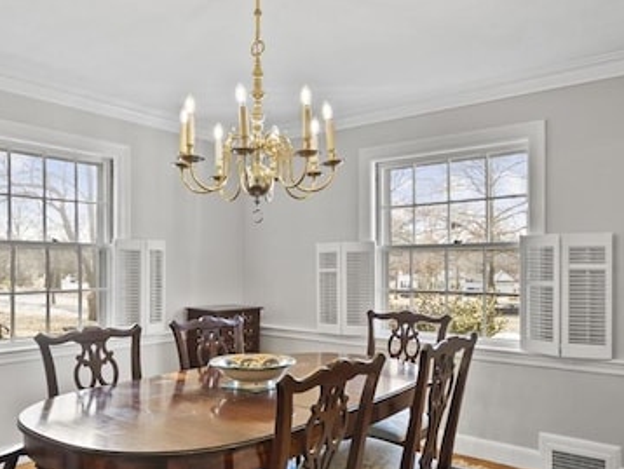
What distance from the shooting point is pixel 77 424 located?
1.93m

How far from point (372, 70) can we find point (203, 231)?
6.69ft

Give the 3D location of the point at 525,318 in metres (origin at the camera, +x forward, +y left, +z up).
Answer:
(3.94, -1.38, -0.56)

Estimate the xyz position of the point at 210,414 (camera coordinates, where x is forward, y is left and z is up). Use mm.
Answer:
(2109, 379, -666)

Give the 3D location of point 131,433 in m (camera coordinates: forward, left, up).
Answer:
(1.85, 0.59, -0.65)

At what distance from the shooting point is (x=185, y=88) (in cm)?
408

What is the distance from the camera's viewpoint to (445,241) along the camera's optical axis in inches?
172

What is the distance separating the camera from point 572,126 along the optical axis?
3.84 meters

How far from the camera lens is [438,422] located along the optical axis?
238cm

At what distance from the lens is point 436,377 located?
2295 mm

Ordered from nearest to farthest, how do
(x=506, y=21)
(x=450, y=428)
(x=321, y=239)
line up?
1. (x=450, y=428)
2. (x=506, y=21)
3. (x=321, y=239)

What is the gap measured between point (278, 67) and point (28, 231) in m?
1.99

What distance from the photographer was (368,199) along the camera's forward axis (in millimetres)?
4672

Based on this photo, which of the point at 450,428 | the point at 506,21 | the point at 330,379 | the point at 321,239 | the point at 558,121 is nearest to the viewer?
the point at 330,379

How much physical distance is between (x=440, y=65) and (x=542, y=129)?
0.79 meters

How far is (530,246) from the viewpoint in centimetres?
391

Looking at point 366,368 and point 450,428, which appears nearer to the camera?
point 366,368

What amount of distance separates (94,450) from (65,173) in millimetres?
2909

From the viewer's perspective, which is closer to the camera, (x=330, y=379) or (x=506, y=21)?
(x=330, y=379)

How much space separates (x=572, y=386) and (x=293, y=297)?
2215 mm

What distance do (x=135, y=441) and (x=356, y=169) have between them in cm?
332

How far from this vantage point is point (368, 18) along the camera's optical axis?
308 cm

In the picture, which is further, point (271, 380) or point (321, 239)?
point (321, 239)
